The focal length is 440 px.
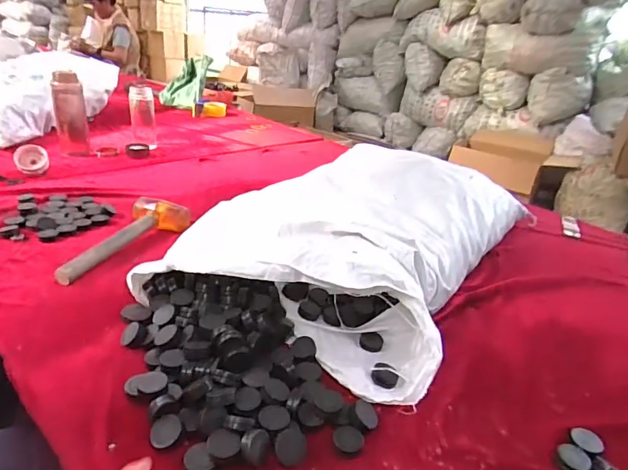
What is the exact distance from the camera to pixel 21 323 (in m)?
0.61

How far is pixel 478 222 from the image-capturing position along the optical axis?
0.83 meters

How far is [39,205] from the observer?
89.8 centimetres

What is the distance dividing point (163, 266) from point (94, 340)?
0.13 m

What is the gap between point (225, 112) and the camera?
1869 millimetres

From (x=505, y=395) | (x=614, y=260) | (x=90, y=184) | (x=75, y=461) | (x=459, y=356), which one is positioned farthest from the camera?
(x=90, y=184)

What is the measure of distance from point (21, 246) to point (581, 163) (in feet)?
8.18

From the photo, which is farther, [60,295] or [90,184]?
[90,184]

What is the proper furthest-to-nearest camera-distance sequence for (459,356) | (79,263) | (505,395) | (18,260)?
(18,260) > (79,263) > (459,356) > (505,395)

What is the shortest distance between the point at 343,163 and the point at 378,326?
482mm

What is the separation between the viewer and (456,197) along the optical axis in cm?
84.9

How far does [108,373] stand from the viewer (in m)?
0.53

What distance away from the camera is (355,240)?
2.119ft

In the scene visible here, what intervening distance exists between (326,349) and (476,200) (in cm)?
46.1

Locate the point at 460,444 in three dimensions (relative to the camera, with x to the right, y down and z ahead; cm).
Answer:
(16.4, 23.4, 48.9)

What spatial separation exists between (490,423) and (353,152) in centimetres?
69.5

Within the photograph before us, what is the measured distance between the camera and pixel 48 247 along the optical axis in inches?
31.13

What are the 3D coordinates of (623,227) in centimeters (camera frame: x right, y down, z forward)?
(156.9, -4.0, 221.6)

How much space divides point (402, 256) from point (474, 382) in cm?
18.7

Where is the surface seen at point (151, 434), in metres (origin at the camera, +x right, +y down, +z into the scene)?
(-0.167, 0.205, 0.449)

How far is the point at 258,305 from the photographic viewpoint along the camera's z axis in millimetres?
645

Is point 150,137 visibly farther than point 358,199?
Yes

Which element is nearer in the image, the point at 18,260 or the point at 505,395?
the point at 505,395
